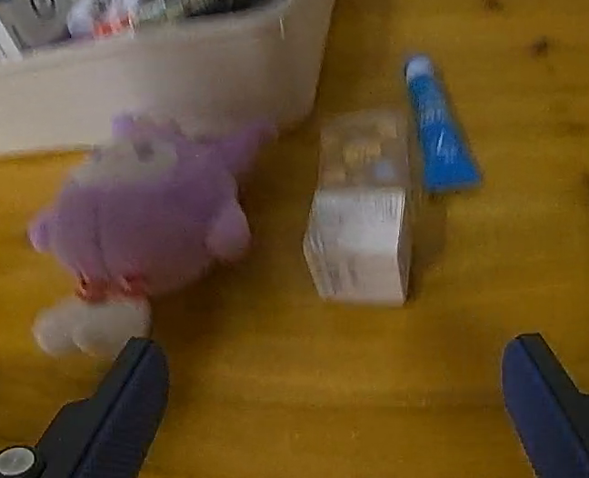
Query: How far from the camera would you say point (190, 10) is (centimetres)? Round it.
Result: 32cm
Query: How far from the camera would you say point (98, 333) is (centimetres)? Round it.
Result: 23cm
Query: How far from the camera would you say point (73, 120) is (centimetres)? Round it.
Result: 35cm
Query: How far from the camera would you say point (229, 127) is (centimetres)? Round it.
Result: 33cm
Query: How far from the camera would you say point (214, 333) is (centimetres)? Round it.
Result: 26cm
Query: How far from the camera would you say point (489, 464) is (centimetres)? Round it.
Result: 20cm
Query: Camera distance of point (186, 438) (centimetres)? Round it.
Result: 23cm
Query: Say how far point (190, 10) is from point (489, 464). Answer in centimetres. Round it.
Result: 29cm
